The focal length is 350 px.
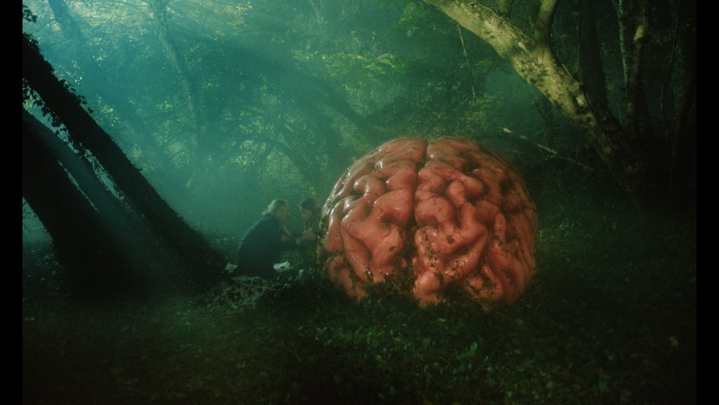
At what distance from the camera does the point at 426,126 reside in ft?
37.1

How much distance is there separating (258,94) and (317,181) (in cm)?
415

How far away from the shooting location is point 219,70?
1312 cm

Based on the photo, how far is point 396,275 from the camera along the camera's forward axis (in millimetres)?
4328

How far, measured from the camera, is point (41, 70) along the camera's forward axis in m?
5.25

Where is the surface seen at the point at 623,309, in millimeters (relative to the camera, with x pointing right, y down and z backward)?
(2963, 1192, -3959)

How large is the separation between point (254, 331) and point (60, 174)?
425 cm

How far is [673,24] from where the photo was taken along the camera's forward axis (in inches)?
247

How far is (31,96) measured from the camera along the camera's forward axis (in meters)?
5.75

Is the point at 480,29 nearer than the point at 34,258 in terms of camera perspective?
Yes

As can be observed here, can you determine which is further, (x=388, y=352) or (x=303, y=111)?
(x=303, y=111)

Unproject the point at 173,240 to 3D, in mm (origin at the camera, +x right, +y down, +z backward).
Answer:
(-3167, 641, -6023)

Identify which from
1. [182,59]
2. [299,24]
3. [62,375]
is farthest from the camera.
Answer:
[299,24]

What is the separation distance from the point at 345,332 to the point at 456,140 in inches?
128

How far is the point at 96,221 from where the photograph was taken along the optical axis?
230 inches

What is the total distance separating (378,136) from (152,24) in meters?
9.40

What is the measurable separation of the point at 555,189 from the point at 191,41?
13.2 meters

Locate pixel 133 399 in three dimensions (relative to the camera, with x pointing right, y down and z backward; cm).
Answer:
(-201, 174, -313)

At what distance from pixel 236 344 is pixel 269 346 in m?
0.44

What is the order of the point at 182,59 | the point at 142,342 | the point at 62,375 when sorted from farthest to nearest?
the point at 182,59 → the point at 142,342 → the point at 62,375

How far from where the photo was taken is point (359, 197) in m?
4.87

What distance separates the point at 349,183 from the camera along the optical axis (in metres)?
5.19
